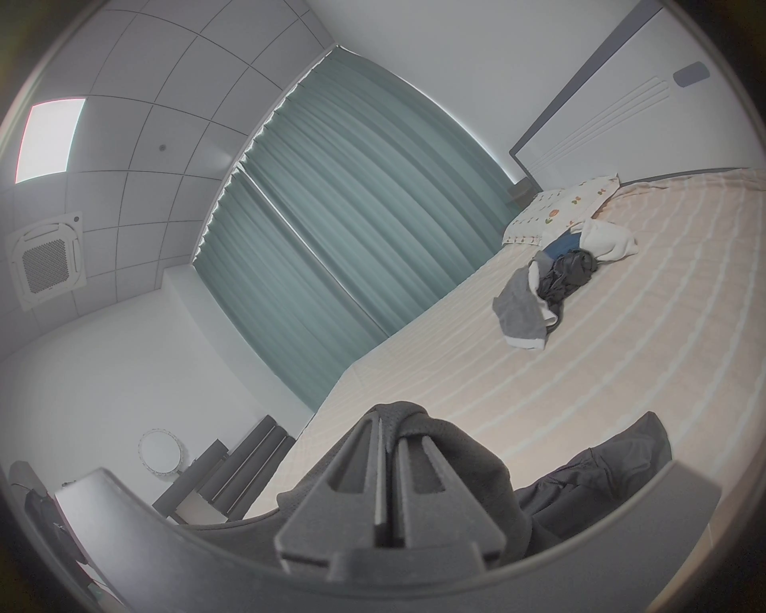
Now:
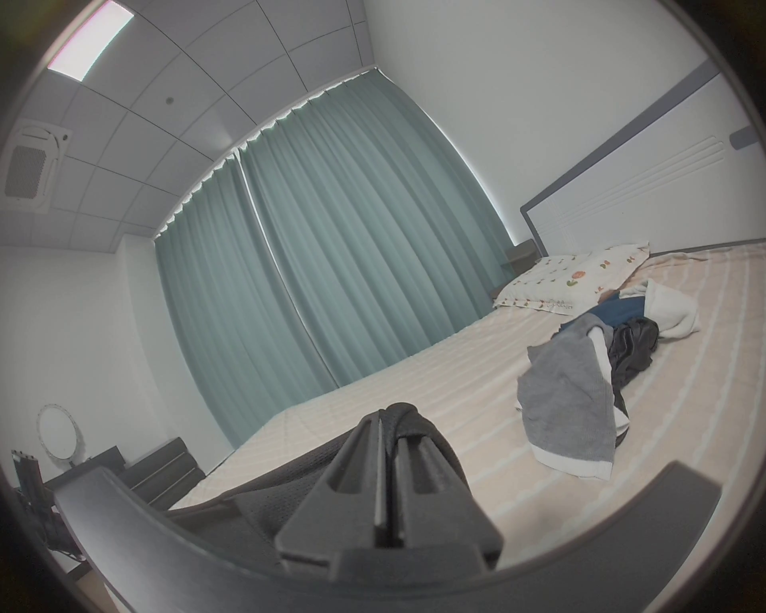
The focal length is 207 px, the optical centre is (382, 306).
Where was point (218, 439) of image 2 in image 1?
[300, 407]
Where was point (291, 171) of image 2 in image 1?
[297, 168]
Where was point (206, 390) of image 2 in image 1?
[279, 370]
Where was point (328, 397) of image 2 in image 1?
[382, 345]
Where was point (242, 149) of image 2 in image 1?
[243, 160]
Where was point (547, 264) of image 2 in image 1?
[540, 201]
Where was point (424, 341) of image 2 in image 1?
[450, 283]
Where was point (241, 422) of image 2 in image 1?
[317, 388]
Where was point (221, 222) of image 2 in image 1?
[249, 229]
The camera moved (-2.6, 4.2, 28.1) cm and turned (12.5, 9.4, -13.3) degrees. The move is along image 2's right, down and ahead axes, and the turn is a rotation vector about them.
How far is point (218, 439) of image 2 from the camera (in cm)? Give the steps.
Match in image 1: (300, 407)
Lens distortion: too large to triangulate
Depth by eye ≈ 166.5 cm
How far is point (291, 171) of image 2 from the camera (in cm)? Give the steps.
Match in image 1: (297, 168)
Lens distortion: too large to triangulate
Depth by eye ≈ 151.6 cm
